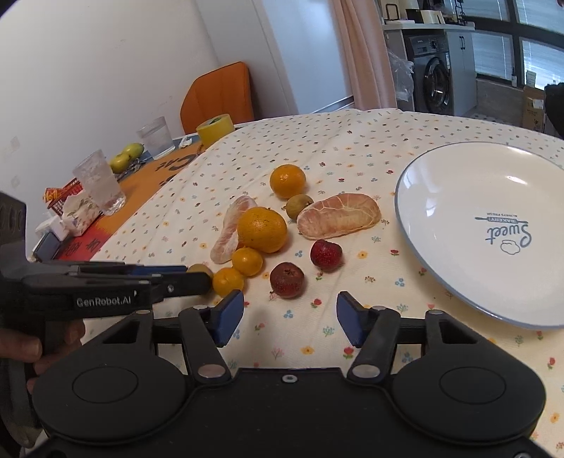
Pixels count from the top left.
Is the small yellow round fruit at [247, 260] skinnier than 1.1 cm? Answer yes or no.
Answer: No.
Would a person carrying the tape roll over to the white plate at [480, 210] have to move it toward the right or the left side of the photo?
Answer: Right.
Destination is the green-yellow fruit at [298, 202]. Moving the tape roll there: closer to the camera or farther from the camera?
Answer: Closer.
